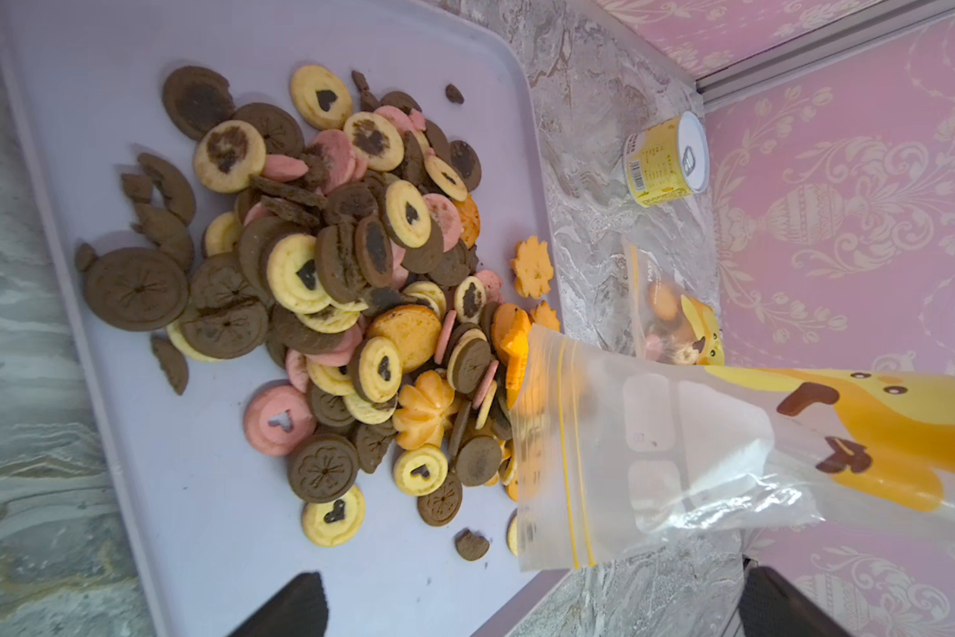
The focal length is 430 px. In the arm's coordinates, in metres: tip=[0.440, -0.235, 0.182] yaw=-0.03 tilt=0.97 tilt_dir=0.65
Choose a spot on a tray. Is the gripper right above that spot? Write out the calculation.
Tray: pixel (92, 29)
Spot straight below the gripper: (276, 480)
Offset right in the image ≈ -0.069 m
Offset up in the image ≈ 0.167 m
Image right, in the arm's axes = (cos(yaw), sin(yaw)) = (cos(-0.03), sin(-0.03)) = (1.000, -0.030)
Image up, in the arm's axes = (-sin(yaw), cos(yaw)) = (0.030, 1.000)
Move = offset right * image right + offset up * image up = -0.069 * (1.000, -0.030) + 0.167 * (0.030, 1.000) = (-0.064, 0.169) m
Goal = tip + move = (0.440, -0.235) + (-0.064, 0.169) = (0.376, -0.066) m
Length of the move = sqrt((-0.064)^2 + 0.169^2) = 0.181 m
Lined up (within 0.02 m)? 0.181 >= 0.02, so no
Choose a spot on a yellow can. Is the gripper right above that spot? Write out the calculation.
Yellow can: pixel (667, 150)
Spot straight below the gripper: (276, 480)
Offset right in the image ≈ 0.318 m
Offset up in the image ≈ 0.252 m
Image right, in the arm's axes = (cos(yaw), sin(yaw)) = (cos(-0.03), sin(-0.03)) = (1.000, -0.030)
Image up, in the arm's axes = (-sin(yaw), cos(yaw)) = (0.030, 1.000)
Move = offset right * image right + offset up * image up = 0.318 * (1.000, -0.030) + 0.252 * (0.030, 1.000) = (0.326, 0.242) m
Goal = tip + move = (0.440, -0.235) + (0.326, 0.242) = (0.766, 0.007) m
Length of the move = sqrt(0.326^2 + 0.242^2) = 0.406 m
Lined up (within 0.02 m)? 0.406 >= 0.02, so no
